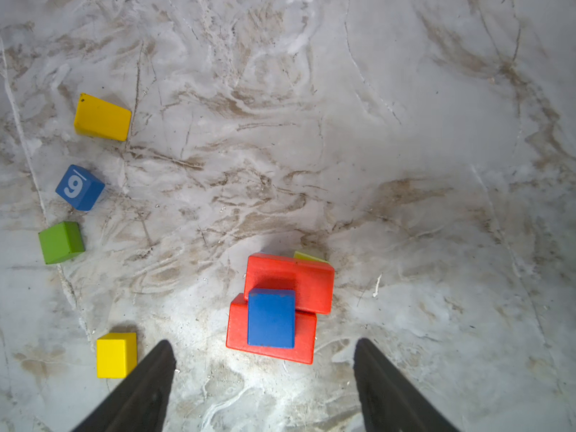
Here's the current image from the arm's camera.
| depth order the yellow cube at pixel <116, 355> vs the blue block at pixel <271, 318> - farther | the yellow cube |
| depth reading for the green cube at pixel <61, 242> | 0.204 m |
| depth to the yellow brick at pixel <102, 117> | 0.208 m |
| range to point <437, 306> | 0.205 m |
